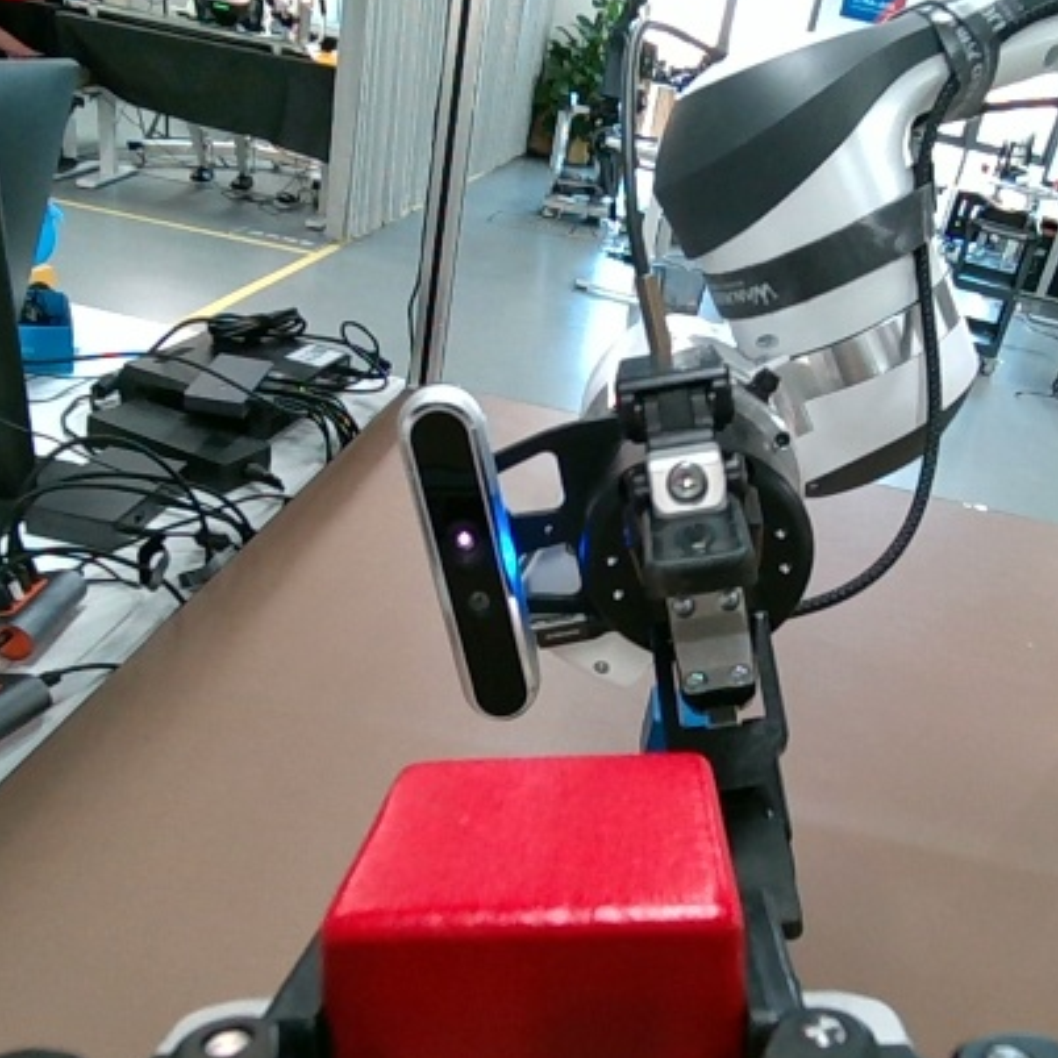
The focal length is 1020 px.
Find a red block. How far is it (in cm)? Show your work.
Position in the image: (538, 930)
Edges: (324, 974), (743, 964)
Size in pixels = √((743 − 324)² + (974 − 964)²) = 419 px
Actual size ≈ 4.9 cm
Distance from the camera = focal length × actual size ÷ size in pixels = 1020 × 4.9 ÷ 419 = 11.9 cm
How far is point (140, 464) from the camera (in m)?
1.063
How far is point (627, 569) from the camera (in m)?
0.365
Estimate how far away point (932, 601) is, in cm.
118.1
